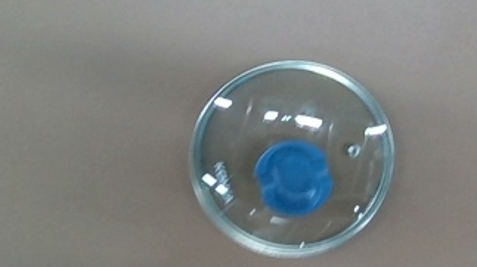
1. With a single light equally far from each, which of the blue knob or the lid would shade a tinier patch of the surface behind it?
The blue knob
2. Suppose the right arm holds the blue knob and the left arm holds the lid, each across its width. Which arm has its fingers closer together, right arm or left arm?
Right arm
